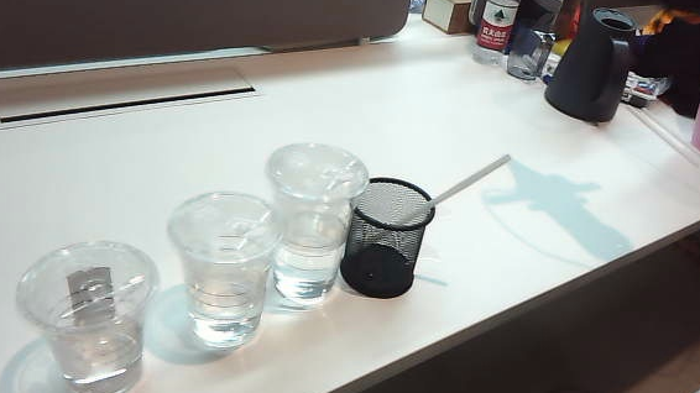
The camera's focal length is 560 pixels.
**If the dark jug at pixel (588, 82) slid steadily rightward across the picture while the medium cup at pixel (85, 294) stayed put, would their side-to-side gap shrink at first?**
no

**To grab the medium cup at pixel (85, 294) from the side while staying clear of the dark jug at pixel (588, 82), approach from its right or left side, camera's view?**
left

